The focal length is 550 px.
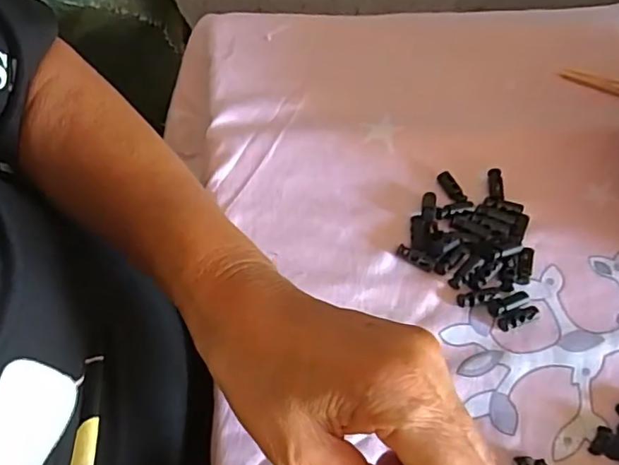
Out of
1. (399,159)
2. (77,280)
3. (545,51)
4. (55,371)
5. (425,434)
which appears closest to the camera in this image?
(425,434)

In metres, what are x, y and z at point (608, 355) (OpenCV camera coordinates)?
(0.175, 0.076, 0.361)

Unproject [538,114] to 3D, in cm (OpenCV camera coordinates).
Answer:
(16.7, -8.6, 46.4)

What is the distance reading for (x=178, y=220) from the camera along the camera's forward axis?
24.6 cm

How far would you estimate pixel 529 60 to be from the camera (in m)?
0.493

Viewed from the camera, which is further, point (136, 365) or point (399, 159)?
point (399, 159)

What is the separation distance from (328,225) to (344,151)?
0.204ft

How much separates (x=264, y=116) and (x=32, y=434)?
279mm

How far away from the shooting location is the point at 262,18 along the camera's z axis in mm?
475

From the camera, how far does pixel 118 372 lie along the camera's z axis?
262 millimetres

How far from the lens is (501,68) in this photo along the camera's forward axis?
483 mm

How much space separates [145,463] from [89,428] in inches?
1.41

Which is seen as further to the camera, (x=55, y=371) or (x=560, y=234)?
(x=560, y=234)

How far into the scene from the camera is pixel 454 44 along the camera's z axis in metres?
0.491

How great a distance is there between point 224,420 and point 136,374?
58 mm

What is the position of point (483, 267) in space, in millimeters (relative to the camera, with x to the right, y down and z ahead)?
(105, 24, 369)

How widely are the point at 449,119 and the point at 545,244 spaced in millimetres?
114

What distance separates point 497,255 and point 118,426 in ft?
0.833

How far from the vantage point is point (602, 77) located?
0.489 m

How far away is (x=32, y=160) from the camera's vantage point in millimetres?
281

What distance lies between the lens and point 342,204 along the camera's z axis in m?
0.387

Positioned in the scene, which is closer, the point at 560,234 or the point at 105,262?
the point at 105,262

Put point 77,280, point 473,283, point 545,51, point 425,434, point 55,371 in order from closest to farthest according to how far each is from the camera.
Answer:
1. point 425,434
2. point 55,371
3. point 77,280
4. point 473,283
5. point 545,51
